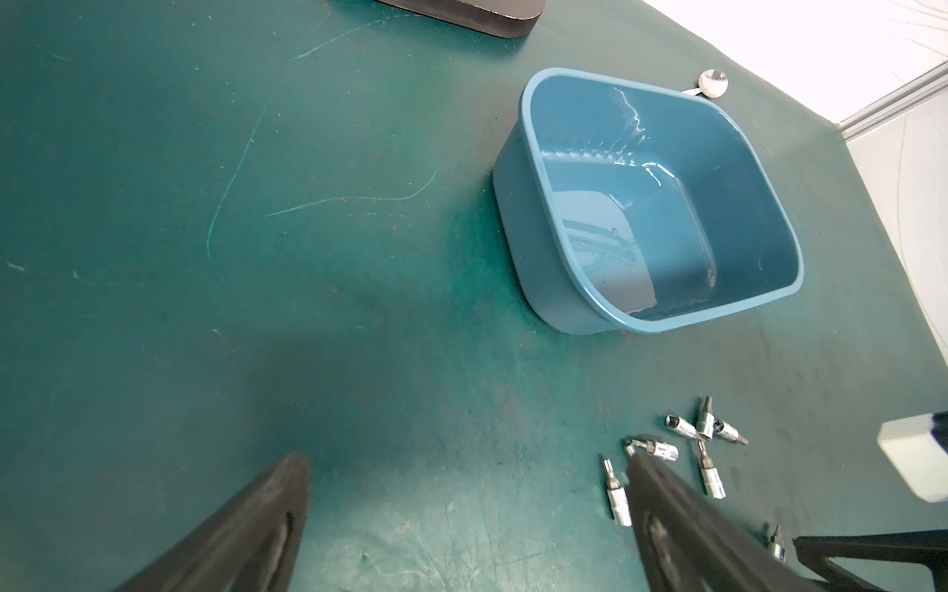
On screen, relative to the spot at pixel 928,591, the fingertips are higher.
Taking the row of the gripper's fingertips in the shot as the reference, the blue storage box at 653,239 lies above it.
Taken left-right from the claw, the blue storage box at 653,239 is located 6.2 inches right.
